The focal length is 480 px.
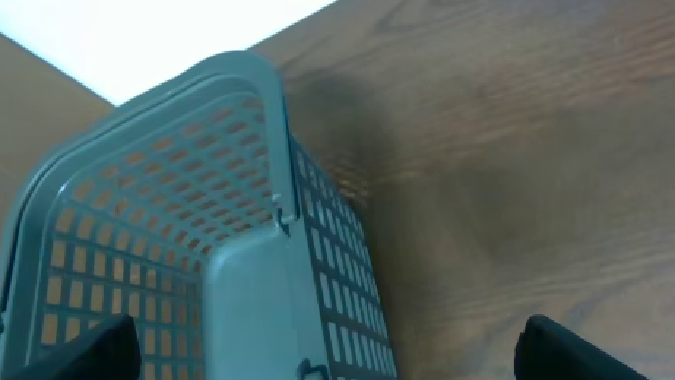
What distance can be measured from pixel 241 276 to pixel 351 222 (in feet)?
0.62

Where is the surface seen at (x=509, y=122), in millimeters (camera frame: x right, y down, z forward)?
(199, -79, 554)

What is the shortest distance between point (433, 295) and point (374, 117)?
0.24 metres

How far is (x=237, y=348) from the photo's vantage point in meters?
0.57

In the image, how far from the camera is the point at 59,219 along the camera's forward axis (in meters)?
0.46

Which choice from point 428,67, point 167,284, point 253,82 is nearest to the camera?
point 253,82

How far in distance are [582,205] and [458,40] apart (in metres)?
0.27

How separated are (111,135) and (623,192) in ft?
1.63

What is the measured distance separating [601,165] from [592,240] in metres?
0.08

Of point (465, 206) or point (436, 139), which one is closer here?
point (465, 206)

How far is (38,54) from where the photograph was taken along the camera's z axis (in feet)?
2.46

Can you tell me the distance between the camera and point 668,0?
52.3 centimetres

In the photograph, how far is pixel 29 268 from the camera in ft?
1.36

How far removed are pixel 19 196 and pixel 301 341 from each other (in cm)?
33.0

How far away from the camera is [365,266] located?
507mm

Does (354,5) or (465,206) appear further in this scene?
(354,5)

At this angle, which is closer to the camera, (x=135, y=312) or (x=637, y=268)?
(x=637, y=268)

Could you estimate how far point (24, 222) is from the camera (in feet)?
1.39

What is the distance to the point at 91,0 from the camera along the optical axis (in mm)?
685

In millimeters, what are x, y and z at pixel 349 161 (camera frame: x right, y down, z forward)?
(16, -38, 627)

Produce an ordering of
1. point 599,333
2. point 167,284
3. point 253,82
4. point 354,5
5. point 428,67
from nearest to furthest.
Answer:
point 253,82, point 599,333, point 167,284, point 428,67, point 354,5

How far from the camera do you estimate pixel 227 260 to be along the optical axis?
625mm

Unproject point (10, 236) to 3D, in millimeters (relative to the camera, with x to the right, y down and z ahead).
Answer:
(-294, 41, 416)
